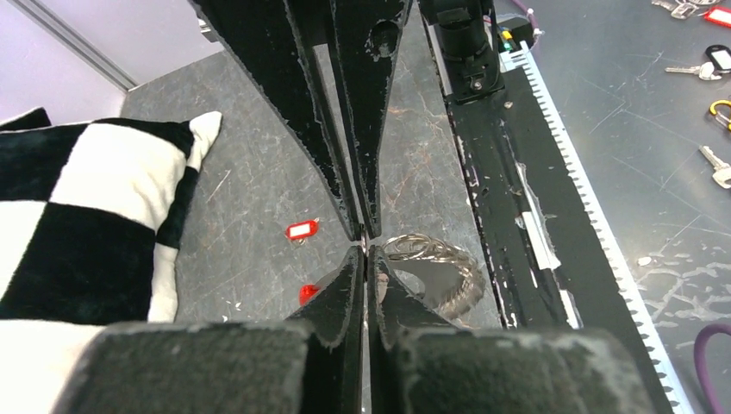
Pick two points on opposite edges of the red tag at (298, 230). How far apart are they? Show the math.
Physical span ≈ 4.6 cm
Opposite edges: (286, 234), (317, 226)
Apparent span = √((317 − 286)² + (234 − 226)²) = 32 px
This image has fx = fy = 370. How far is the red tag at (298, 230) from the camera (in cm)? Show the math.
Distance from the camera = focal length × physical span / apparent span = 370 × 4.6 / 32 = 53.2 cm
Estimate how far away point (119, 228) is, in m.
0.499
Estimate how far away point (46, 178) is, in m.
0.485
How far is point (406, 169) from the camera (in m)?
0.510
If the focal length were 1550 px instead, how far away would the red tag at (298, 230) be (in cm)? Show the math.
Distance from the camera = focal length × physical span / apparent span = 1550 × 4.6 / 32 = 222.8 cm
